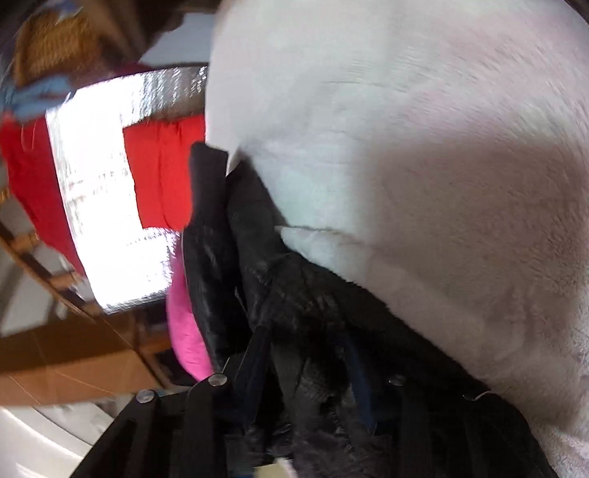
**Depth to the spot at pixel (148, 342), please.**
About 89.3 centimetres.

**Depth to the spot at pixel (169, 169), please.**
About 66.5 centimetres.

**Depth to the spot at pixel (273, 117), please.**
About 16.3 centimetres.

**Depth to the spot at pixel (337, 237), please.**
About 12.7 centimetres.

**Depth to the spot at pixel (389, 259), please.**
About 9.5 centimetres.

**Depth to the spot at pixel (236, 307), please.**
About 16.2 centimetres.

